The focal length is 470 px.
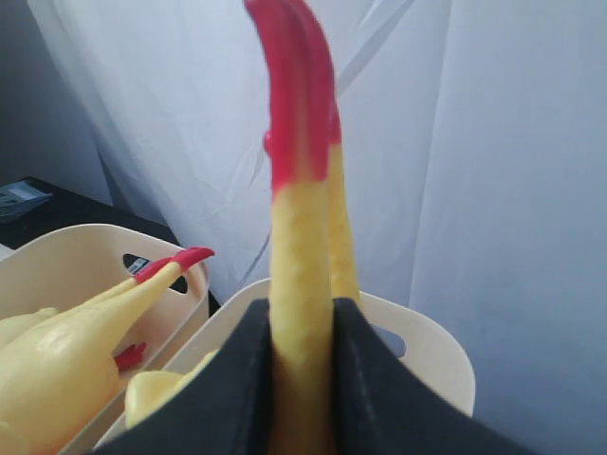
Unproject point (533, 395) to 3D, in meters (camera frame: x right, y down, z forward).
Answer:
(0.236, 0.192, 0.481)

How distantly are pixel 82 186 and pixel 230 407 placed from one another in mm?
1106

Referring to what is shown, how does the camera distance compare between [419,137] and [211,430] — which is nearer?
[211,430]

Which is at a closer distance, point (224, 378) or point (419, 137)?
point (224, 378)

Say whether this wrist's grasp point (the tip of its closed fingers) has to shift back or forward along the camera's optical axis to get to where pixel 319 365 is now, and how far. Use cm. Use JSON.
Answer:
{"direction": "back", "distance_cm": 2.8}

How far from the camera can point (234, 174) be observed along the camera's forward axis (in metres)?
0.560

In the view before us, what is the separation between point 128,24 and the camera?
547 millimetres

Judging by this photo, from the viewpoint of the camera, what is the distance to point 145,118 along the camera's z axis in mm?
608

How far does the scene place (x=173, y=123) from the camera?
1.911ft

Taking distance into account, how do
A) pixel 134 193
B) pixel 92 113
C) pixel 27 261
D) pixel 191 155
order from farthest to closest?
pixel 134 193, pixel 92 113, pixel 191 155, pixel 27 261

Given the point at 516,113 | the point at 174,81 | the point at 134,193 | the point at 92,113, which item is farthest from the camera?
the point at 134,193

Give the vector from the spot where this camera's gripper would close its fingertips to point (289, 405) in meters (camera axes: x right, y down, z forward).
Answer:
(-0.004, 0.005, -0.029)

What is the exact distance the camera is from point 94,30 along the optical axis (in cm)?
58.8

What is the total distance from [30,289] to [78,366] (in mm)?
177

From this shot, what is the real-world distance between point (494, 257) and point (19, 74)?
978mm

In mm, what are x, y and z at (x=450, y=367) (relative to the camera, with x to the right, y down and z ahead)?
(97, 104, 305)

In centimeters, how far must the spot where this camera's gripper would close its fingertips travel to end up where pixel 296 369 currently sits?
2.9

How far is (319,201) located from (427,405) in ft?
0.144

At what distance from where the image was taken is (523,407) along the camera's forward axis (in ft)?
1.626

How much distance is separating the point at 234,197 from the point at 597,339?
0.401m

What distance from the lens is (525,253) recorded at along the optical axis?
1.339 feet

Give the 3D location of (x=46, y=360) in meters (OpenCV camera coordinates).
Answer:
(-0.141, 0.085, 0.262)

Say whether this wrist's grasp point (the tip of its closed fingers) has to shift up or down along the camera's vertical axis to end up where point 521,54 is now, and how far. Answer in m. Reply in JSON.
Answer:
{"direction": "up", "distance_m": 0.143}

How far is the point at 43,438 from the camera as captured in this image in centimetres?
24.8

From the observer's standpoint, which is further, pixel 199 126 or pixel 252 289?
pixel 199 126

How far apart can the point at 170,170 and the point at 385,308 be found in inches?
15.37

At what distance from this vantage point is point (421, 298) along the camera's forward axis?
0.494m
